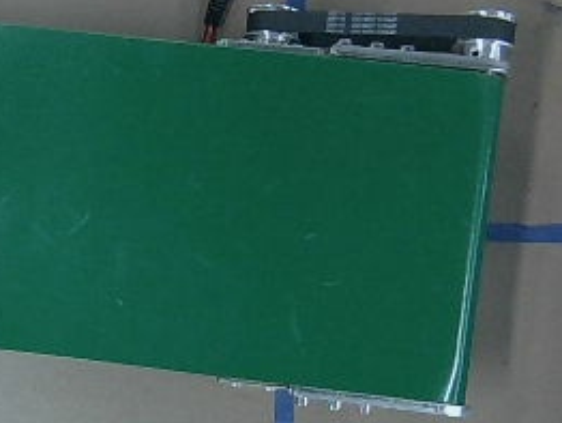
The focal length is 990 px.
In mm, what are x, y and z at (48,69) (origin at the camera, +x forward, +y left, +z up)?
(458, 107, 66)

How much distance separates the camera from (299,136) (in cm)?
46.3

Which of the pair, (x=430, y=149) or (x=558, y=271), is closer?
(x=430, y=149)

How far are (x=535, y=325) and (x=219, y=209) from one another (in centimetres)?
18.9

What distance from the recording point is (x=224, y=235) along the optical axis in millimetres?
457

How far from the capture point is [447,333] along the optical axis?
459 millimetres

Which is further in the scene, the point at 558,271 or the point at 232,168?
the point at 558,271

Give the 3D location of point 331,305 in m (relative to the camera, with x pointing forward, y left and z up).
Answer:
(0.457, -0.023, -0.043)

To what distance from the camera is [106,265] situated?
45.2 centimetres

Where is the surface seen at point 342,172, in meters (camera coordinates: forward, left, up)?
(0.463, -0.027, 0.017)

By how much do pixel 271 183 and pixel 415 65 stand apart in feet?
0.274

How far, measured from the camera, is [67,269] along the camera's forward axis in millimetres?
450

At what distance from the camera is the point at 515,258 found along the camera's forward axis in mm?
538

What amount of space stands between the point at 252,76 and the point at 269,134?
28mm

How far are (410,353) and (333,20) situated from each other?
0.524ft

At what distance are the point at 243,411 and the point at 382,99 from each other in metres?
0.178

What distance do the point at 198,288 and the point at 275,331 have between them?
4.1 cm

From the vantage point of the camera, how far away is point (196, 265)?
1.491 ft

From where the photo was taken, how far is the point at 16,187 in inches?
17.80

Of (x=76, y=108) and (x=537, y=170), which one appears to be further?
(x=537, y=170)

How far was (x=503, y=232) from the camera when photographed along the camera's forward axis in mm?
538
